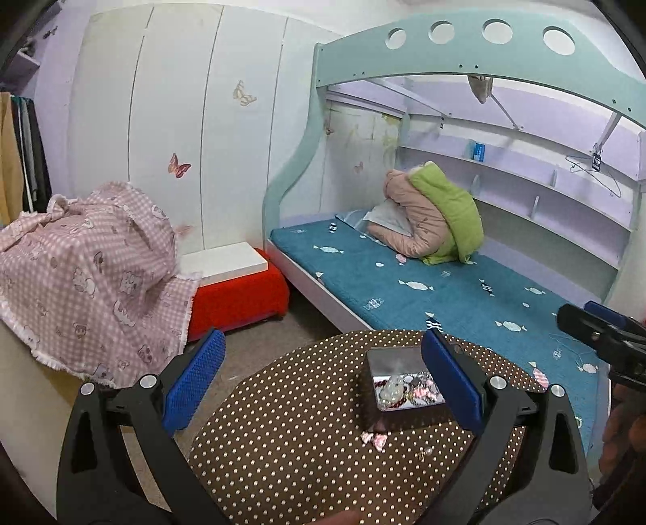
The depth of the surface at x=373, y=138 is 1671 millimeters.
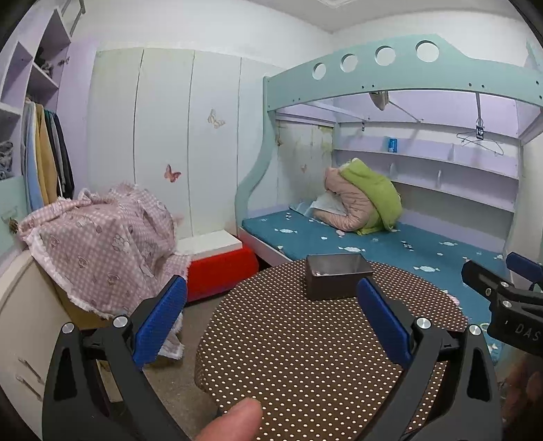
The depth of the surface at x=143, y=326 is 66 millimeters.
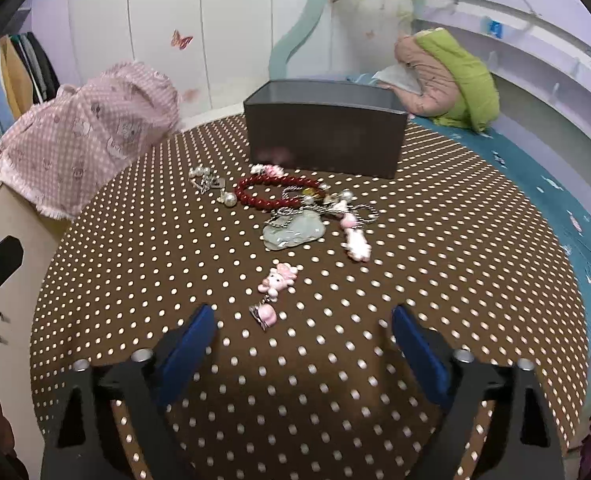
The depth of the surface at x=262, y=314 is 125 millimeters.
